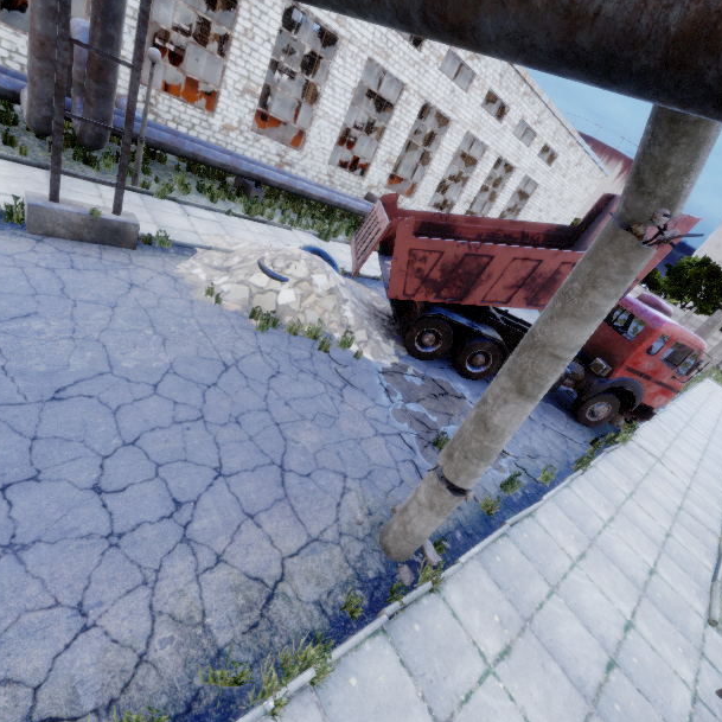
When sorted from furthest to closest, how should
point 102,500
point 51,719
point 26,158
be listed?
1. point 26,158
2. point 102,500
3. point 51,719

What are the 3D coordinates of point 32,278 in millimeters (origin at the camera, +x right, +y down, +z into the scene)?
(-5307, -1349, 6216)

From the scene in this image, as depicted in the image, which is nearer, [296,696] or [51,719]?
[51,719]

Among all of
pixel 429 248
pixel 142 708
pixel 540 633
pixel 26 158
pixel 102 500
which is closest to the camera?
pixel 142 708

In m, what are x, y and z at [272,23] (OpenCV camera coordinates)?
(-3.57, -13.66, 15.15)

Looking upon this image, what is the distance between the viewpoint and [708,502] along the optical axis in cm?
1122

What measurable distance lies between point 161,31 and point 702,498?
58.7 meters

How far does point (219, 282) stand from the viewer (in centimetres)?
856

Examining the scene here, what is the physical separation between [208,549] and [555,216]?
4271cm

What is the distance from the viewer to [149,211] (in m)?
10.1

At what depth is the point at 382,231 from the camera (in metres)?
8.15

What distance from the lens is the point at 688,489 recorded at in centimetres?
1134

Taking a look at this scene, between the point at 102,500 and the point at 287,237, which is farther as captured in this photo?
the point at 287,237

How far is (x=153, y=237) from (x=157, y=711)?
869 centimetres

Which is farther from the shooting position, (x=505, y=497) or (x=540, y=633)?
(x=505, y=497)

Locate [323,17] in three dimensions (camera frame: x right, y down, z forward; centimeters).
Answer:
(-160, -1467, 1594)

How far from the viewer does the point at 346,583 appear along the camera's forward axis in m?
4.49

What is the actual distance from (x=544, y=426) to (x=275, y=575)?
8587 millimetres

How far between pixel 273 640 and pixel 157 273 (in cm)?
704

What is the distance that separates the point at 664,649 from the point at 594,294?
650 cm

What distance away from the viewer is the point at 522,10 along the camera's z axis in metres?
1.62

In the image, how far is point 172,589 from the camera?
3.70 metres

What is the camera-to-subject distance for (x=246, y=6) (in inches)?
567
